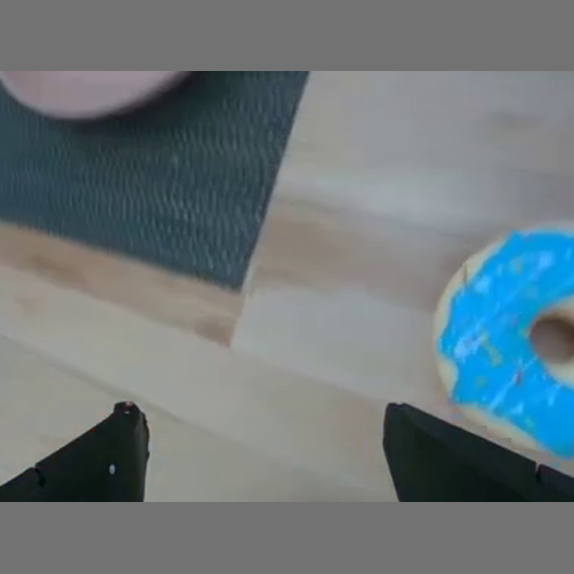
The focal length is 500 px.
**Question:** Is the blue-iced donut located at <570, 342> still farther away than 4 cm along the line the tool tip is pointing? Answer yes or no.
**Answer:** yes

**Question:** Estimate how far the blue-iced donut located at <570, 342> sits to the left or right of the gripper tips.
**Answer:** I'd say 12.1 cm to the right.

